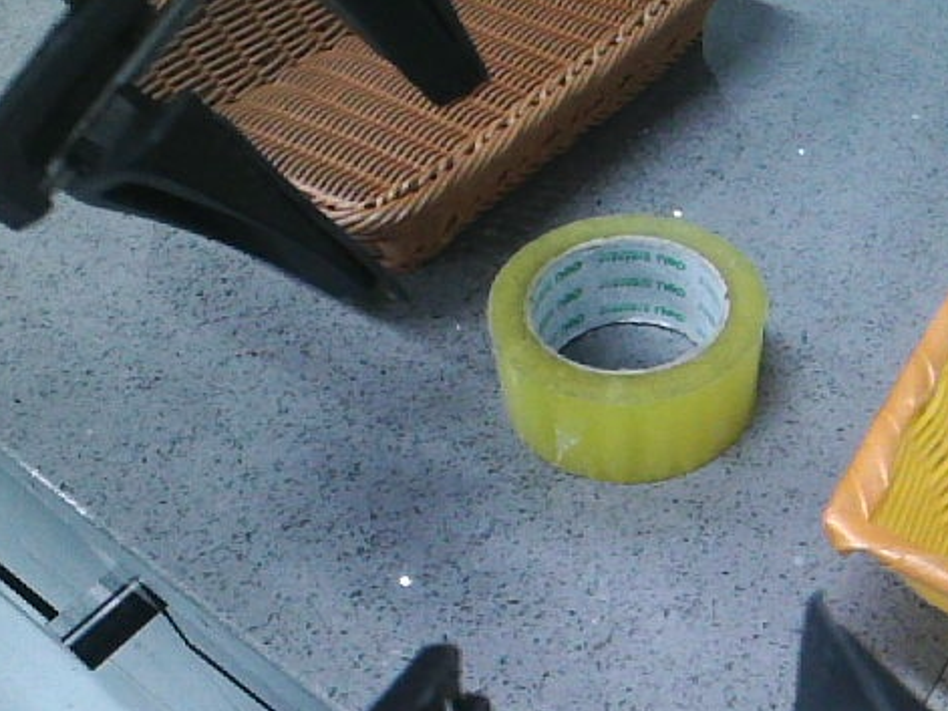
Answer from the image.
Q: Is the tape near (610,425) more than 20 centimeters in width?
A: no
Q: The brown basket near (377,168) is how far from the camera? Reply in plain English.
A: Looking through the camera, the brown basket near (377,168) is about 51.4 centimeters away.
Q: How far is it from the tape near (610,425) over to the brown basket near (377,168)? Reply in plain English.
A: Going straight from the tape near (610,425) to the brown basket near (377,168) covers 23.2 centimeters.
